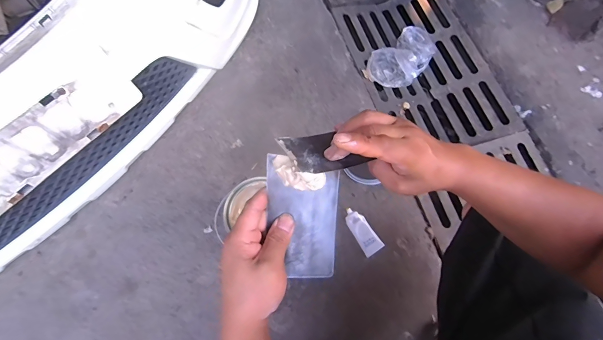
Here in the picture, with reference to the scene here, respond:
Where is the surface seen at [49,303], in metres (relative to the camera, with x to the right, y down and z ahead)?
(-0.635, 0.337, 0.818)

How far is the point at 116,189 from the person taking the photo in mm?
909

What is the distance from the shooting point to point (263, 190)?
12.61 inches

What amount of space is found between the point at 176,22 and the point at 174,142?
33.1 centimetres

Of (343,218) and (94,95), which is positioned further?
(343,218)

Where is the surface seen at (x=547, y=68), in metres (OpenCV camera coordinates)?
(0.787, -0.323, 1.037)

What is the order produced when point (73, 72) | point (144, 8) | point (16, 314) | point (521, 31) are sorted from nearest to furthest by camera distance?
point (73, 72)
point (144, 8)
point (16, 314)
point (521, 31)

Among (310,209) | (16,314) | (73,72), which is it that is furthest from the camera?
(16,314)

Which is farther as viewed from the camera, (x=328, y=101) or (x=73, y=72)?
(x=328, y=101)

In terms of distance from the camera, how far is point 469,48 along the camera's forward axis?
1.08 m

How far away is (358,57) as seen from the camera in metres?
1.04

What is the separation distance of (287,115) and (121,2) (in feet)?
1.56

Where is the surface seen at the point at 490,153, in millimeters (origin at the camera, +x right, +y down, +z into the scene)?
(558, -50, 956)

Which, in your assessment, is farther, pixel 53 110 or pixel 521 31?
pixel 521 31

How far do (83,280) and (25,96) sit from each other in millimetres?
488

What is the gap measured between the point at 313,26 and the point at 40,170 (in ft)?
2.75

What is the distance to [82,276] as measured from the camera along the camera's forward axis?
83.6 centimetres

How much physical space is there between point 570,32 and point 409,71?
0.58 meters

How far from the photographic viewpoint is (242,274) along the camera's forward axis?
0.29 m

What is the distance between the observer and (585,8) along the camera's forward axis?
1.03 meters

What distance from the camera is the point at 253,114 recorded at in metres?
0.97

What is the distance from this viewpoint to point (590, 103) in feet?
3.27

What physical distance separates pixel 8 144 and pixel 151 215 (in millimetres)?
348
